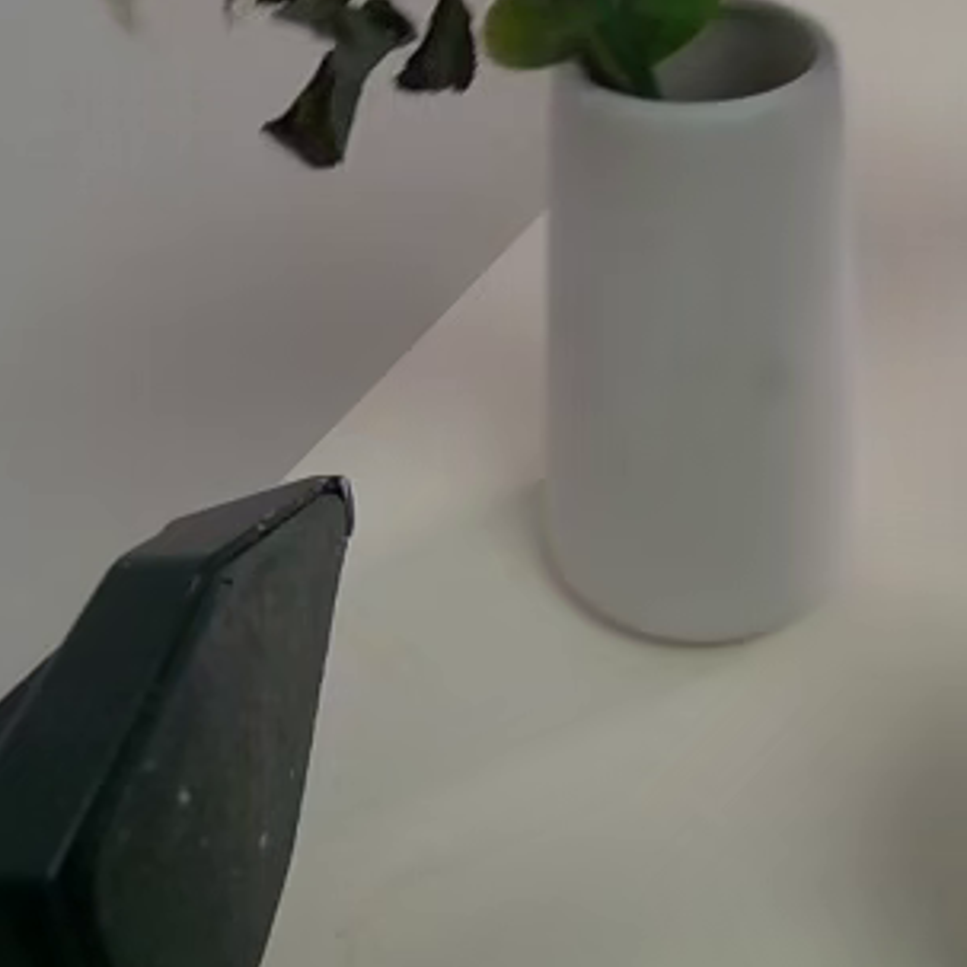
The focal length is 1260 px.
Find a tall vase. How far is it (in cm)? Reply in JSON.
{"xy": [700, 276], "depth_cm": 24.4}
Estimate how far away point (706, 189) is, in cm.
23.4
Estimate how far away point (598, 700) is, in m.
0.294
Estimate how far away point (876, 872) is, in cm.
25.6
